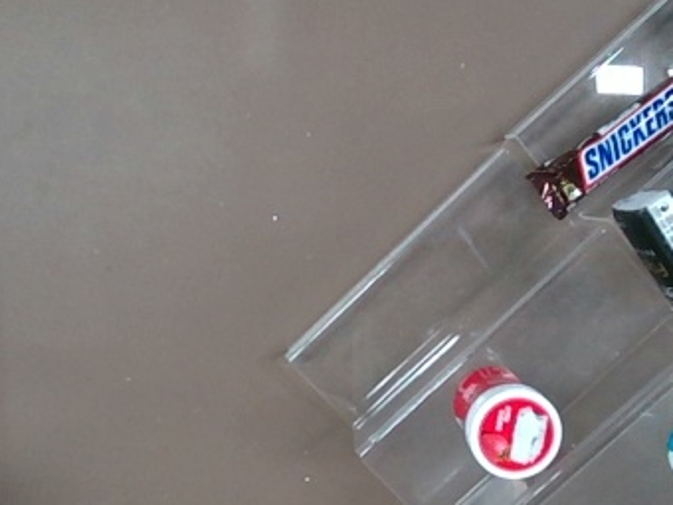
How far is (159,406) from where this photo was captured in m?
0.616

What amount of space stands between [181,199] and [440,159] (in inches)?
7.84

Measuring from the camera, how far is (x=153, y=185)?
608 mm

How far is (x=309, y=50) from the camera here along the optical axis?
1.959 feet

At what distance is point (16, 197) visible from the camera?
24.10 inches

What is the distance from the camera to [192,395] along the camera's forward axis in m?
0.615

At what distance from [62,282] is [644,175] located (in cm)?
44.5

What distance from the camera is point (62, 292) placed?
0.614 meters

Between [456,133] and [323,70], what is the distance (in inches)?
4.30

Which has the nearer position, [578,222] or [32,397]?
[578,222]

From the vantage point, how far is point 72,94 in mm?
605

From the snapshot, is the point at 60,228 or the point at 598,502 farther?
the point at 60,228

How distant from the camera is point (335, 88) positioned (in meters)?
0.598

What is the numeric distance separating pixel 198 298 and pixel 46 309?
12.0 centimetres

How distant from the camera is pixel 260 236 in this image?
1.989ft

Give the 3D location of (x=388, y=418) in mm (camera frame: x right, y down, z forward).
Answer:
(40, 126, 585)

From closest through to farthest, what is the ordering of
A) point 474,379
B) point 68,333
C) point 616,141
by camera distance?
point 474,379 → point 616,141 → point 68,333

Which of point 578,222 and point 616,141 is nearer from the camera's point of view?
point 616,141

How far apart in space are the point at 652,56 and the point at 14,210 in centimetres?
48.8

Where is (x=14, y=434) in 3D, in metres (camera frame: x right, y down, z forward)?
(-0.257, 0.146, 0.623)

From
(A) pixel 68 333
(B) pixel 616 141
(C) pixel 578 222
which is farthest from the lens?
(A) pixel 68 333

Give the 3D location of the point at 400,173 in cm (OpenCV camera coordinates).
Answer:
(4.9, -5.9, 60.1)

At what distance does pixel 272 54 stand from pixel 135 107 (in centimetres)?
11.0
